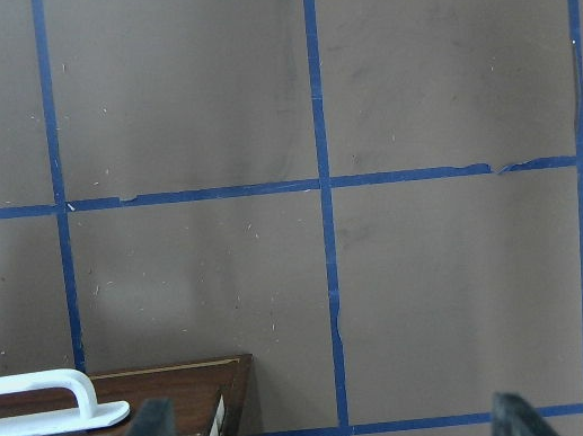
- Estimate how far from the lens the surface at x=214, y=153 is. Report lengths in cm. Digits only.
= 48.0
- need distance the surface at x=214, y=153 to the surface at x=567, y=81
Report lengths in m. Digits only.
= 0.329
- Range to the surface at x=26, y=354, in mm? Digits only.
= 493
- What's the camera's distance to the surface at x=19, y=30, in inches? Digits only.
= 18.4
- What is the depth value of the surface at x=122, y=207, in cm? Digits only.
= 48.3
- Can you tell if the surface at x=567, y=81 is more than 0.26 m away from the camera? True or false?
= true
